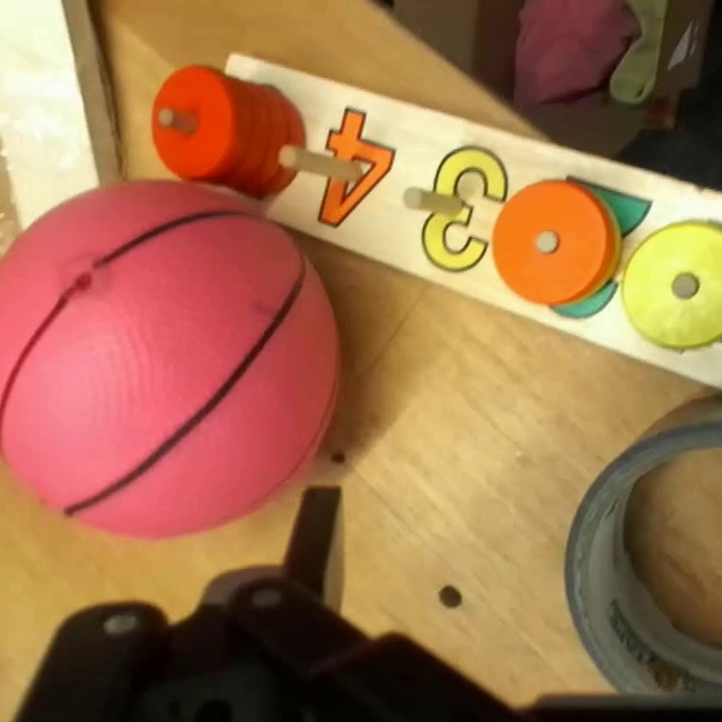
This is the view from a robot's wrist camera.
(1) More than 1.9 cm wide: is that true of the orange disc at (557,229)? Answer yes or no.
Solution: Yes
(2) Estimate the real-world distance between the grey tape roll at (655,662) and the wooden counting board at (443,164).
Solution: 17.4 cm
